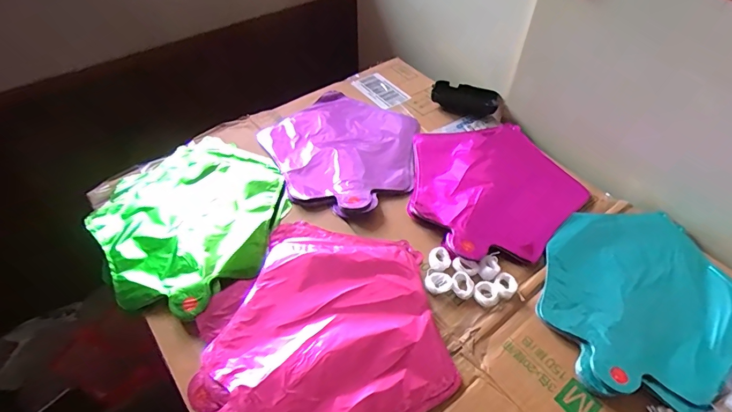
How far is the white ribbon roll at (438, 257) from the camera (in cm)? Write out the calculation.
Edge pixels: (439, 246), (439, 271)
True span ≈ 3.0 cm
Apparent span = 271 − 246 = 25 px
Focal length ≈ 410 px
Distance from the camera = focal length × true span / apparent span = 410 × 3.0 / 25 = 49.2 cm
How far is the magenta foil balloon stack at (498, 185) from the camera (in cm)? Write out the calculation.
Edge pixels: (409, 197), (589, 197)
True span ≈ 24.7 cm
Apparent span = 589 − 409 = 180 px
Distance from the camera = focal length × true span / apparent span = 410 × 24.7 / 180 = 56.3 cm
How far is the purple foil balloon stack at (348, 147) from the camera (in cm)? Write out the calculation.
Edge pixels: (258, 132), (419, 131)
True span ≈ 23.7 cm
Apparent span = √((419 − 258)² + (132 − 131)²) = 161 px
Distance from the camera = focal length × true span / apparent span = 410 × 23.7 / 161 = 60.4 cm
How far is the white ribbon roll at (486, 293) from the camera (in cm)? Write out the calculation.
Edge pixels: (486, 281), (486, 308)
True span ≈ 3.0 cm
Apparent span = 308 − 281 = 27 px
Distance from the camera = focal length × true span / apparent span = 410 × 3.0 / 27 = 45.6 cm
